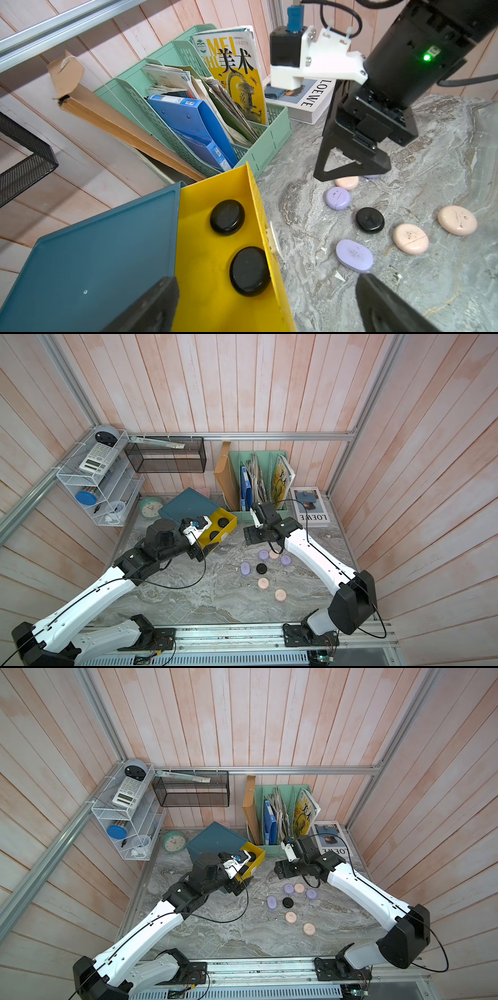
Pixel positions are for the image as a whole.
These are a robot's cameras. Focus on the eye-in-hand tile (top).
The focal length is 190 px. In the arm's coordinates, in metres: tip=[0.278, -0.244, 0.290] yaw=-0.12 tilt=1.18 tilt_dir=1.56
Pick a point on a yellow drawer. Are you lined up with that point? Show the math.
Yellow drawer: at (199, 293)
Going straight down, the gripper lands at: (313, 323)
Offset right in the picture ≈ -0.112 m
Offset up in the picture ≈ 0.018 m
Picture right, in the arm's axes = (cos(yaw), sin(yaw)) = (cos(-0.12), sin(-0.12)) = (0.993, -0.120)
Picture up, in the arm's axes = (-sin(yaw), cos(yaw)) = (0.120, 0.993)
Move = offset right × picture right + offset up × picture up = -0.112 × (0.993, -0.120) + 0.018 × (0.120, 0.993) = (-0.109, 0.031) m
New position = tip + move = (0.278, -0.244) + (-0.109, 0.031) = (0.169, -0.213) m
Length of the move = √((-0.109)² + 0.031²) = 0.113 m
Lined up (within 0.02 m)? 0.113 ≥ 0.02, so no
